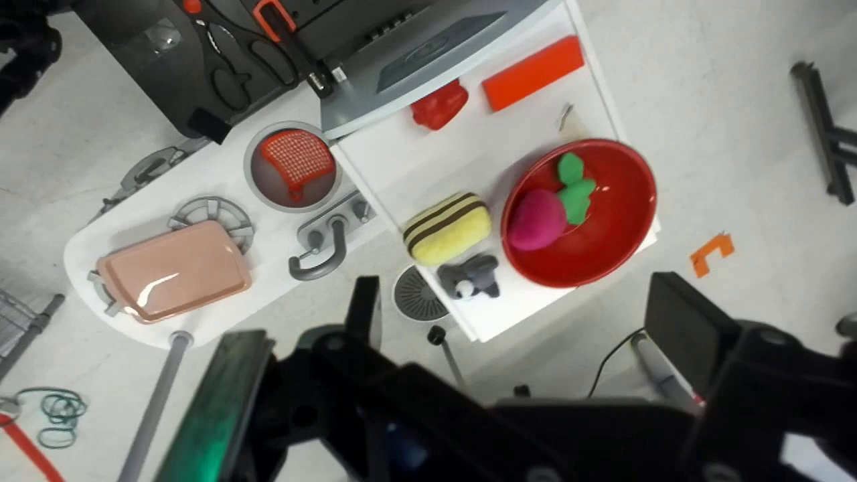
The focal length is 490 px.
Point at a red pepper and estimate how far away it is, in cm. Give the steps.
Position in the image: (438, 106)
Opposite edges: (415, 122), (467, 93)
Size in the image = sqrt((467 - 415)**2 + (122 - 93)**2) = 60 px
True size ~ 5.1 cm
Depth = focal length * true size / size in the image = 490 * 5.1 / 60 = 41.6 cm
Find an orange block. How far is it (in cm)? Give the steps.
Position in the image: (558, 59)
Opposite edges: (487, 98), (579, 49)
Size in the image = sqrt((579 - 487)**2 + (98 - 49)**2) = 104 px
True size ~ 9.1 cm
Depth = focal length * true size / size in the image = 490 * 9.1 / 104 = 42.9 cm
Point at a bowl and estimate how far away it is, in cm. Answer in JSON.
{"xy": [596, 245], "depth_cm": 52.5}
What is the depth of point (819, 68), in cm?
144.3
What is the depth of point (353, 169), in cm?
45.8
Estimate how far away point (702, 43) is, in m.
1.342
